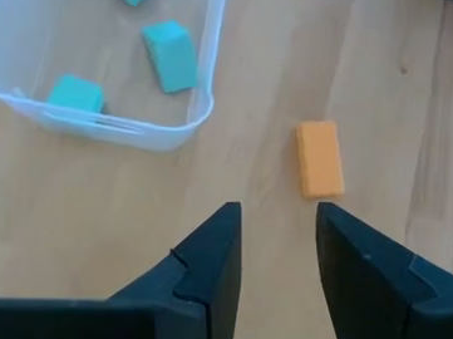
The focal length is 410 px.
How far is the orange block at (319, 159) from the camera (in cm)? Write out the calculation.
Real span: about 3.5 cm
Endpoints: (298, 162), (340, 157)
Span in the image = sqrt((340 - 298)^2 + (162 - 157)^2) = 42 px
Distance from the camera = focal length * real span / span in the image = 410 * 3.5 / 42 = 34.2 cm
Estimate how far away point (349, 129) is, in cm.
35.9
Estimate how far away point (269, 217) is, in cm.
32.1
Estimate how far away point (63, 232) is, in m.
0.284
